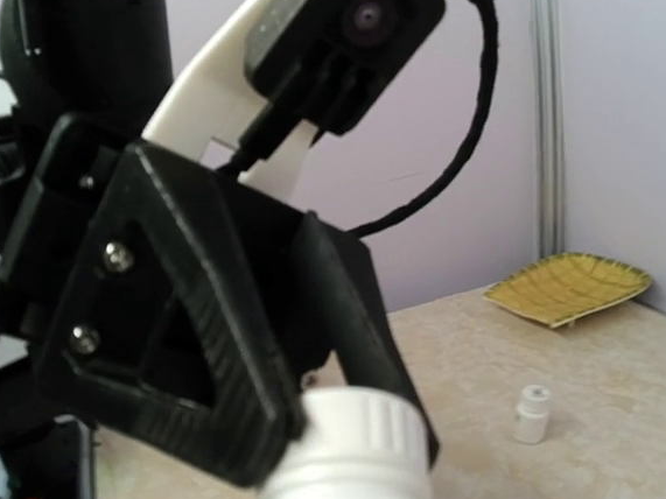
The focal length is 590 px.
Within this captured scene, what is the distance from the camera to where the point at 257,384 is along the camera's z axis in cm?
9.2

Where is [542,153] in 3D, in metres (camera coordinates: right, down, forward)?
(0.333, -0.153, 0.908)

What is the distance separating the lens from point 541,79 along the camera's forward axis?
2.858 ft

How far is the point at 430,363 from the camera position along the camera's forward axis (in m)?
0.686

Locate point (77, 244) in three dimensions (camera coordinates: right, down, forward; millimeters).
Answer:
(-64, -1, 142)

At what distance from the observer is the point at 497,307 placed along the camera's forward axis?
2.629 ft

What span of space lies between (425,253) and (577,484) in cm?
47.1

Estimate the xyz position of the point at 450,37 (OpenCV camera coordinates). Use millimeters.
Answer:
(167, -299, 806)

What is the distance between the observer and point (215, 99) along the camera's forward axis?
0.164 meters

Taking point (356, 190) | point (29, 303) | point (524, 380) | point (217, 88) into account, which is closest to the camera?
point (29, 303)

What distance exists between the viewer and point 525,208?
94.1 centimetres

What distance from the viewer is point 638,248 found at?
78.9cm

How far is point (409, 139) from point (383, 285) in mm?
216

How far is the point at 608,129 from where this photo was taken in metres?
0.797

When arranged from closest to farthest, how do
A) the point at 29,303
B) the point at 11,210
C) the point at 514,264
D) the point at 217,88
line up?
the point at 29,303, the point at 217,88, the point at 11,210, the point at 514,264

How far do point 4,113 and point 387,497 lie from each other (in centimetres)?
28.5

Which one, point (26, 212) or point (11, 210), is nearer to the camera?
point (26, 212)

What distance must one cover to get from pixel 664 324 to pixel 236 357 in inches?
29.28

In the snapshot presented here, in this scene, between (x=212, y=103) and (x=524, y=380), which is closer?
(x=212, y=103)

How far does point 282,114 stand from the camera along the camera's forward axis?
0.535 ft

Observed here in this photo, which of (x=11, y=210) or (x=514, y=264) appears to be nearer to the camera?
(x=11, y=210)

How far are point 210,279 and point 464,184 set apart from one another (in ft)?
2.670

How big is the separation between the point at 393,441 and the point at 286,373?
0.067 ft
